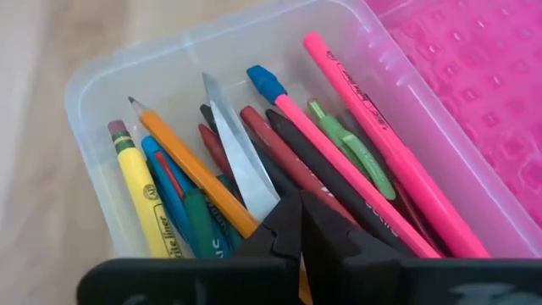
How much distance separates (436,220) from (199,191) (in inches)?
3.76

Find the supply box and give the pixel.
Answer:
(93, 93)

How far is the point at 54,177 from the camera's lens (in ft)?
0.401

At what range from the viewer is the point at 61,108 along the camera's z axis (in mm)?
133

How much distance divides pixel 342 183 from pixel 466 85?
9.2 cm

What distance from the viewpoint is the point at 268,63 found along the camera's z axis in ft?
0.467

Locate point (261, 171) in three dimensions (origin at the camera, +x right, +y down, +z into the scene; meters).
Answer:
(-0.004, 0.007, 0.114)

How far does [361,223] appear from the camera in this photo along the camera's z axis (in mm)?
112

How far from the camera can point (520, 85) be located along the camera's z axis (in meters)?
0.145

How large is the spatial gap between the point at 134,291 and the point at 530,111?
0.188m

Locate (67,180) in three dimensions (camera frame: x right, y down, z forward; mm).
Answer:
(-92, 12, 122)

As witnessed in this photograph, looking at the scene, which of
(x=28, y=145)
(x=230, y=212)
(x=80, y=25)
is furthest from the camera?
(x=80, y=25)

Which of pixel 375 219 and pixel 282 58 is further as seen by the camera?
pixel 282 58

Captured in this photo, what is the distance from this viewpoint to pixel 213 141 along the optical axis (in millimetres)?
121

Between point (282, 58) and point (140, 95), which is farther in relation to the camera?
point (282, 58)

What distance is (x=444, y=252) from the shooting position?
10.9 centimetres

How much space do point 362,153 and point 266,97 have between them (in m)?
0.052

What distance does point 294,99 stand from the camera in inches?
5.58
